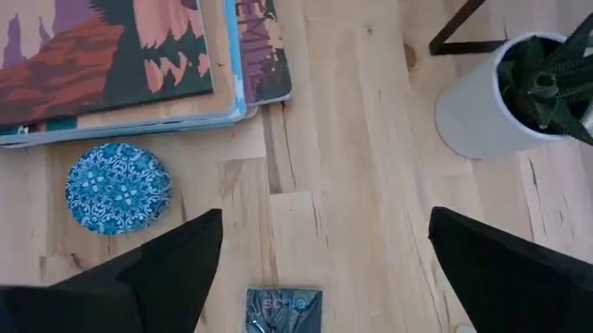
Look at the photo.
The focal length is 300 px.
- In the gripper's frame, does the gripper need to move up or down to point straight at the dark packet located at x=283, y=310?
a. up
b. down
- b. down
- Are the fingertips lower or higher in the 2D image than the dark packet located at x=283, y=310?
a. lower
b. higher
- b. higher
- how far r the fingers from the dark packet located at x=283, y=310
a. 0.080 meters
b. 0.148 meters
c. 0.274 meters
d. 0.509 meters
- b. 0.148 meters
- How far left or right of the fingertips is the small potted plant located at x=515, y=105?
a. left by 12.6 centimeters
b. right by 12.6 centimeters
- b. right by 12.6 centimeters
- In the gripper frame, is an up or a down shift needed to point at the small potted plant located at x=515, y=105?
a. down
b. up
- b. up
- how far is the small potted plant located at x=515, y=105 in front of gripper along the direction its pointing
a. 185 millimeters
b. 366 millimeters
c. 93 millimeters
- c. 93 millimeters
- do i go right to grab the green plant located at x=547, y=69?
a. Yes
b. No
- a. Yes
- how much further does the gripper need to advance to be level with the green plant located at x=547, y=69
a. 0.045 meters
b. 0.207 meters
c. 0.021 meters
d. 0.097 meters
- d. 0.097 meters
